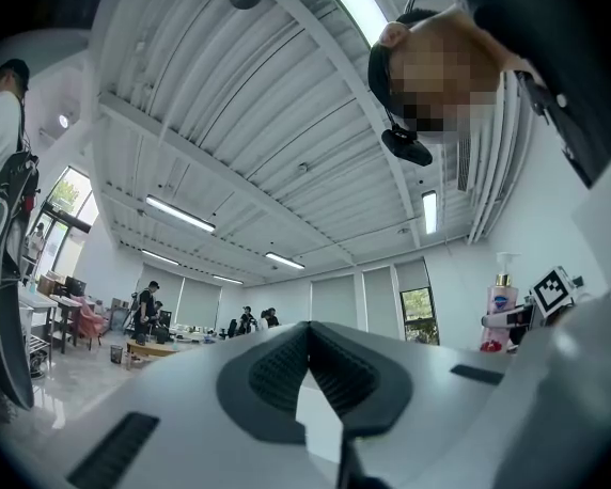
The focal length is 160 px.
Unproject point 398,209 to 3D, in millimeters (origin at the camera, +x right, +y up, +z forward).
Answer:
(1557, 576, 2435)

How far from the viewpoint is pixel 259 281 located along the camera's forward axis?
5.900 metres

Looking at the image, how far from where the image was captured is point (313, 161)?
1.750 metres

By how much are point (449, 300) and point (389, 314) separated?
1.399 metres

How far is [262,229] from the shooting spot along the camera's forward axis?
306.1cm

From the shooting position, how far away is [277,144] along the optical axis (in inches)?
61.32

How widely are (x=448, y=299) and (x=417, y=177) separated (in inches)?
108.66

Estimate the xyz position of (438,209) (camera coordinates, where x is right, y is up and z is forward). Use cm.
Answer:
(229.5, 59.3, 228.8)

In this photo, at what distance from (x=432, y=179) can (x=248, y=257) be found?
13.548ft

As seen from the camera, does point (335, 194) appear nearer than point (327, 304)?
Yes

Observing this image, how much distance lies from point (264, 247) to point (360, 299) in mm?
2797

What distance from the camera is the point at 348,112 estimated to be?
1.226 metres

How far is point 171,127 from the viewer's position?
1216 mm

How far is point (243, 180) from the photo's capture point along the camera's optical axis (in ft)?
6.311

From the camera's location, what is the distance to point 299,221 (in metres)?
2.691

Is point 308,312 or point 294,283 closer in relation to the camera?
point 308,312

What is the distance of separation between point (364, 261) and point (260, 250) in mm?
2702

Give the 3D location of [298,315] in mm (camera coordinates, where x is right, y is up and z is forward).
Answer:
(-218, -2261, 4874)

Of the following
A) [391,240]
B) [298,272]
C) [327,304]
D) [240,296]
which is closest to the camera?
[391,240]

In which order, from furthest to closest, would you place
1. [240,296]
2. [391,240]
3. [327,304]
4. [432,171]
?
1. [240,296]
2. [327,304]
3. [391,240]
4. [432,171]

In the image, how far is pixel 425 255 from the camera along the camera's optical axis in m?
3.308

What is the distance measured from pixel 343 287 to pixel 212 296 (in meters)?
5.032

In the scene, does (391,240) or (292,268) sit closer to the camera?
(391,240)
